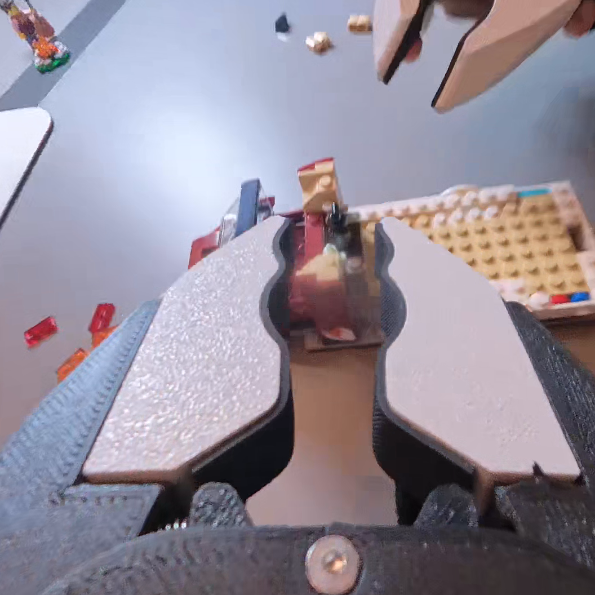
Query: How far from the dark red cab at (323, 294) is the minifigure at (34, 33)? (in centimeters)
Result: about 44 cm
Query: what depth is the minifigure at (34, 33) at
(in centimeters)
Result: about 42 cm
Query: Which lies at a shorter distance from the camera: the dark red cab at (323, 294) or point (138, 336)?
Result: point (138, 336)
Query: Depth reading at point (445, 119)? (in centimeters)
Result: about 26 cm
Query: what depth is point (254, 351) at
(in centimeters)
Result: about 8 cm
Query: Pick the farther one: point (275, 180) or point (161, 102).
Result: point (161, 102)
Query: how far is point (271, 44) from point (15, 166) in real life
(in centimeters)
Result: about 21 cm
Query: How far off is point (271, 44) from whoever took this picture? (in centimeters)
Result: about 35 cm
